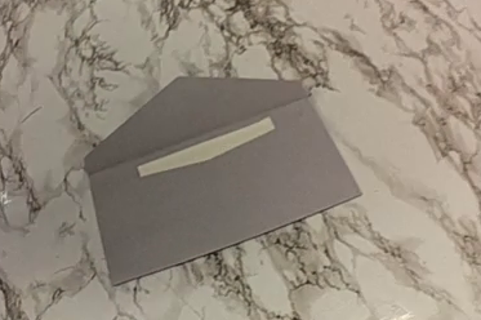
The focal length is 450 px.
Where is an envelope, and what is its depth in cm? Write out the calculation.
Position in the image: (223, 161)
Endpoints: (95, 203), (320, 118)
Apparent size = √((320 − 95)² + (203 − 118)²) = 241 px
Real size ≈ 21.9 cm
Depth = focal length × real size ÷ apparent size = 450 × 21.9 ÷ 241 = 40.9 cm
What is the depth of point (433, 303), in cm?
28.9
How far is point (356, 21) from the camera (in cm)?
45.6
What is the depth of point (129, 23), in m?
0.518
